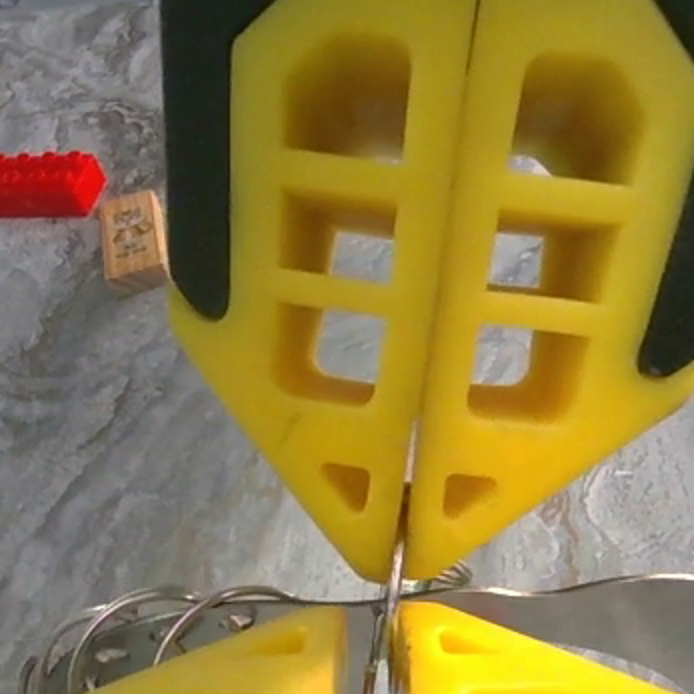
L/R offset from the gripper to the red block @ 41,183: 17.8 cm to the left
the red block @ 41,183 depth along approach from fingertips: 35.5 cm
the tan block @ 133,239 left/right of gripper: left
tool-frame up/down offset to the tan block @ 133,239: 4.7 cm down
